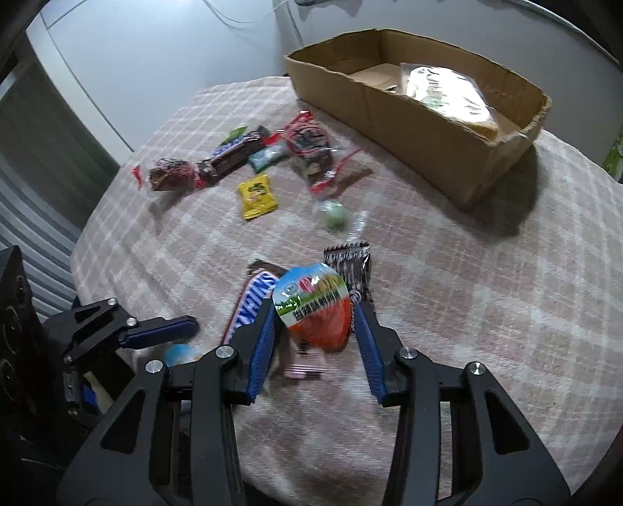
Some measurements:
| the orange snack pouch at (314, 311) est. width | 3.7 centimeters |
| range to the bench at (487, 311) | 11.1 centimeters |
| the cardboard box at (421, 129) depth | 12.9 centimeters |
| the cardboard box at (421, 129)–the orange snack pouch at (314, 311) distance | 12.8 centimeters |
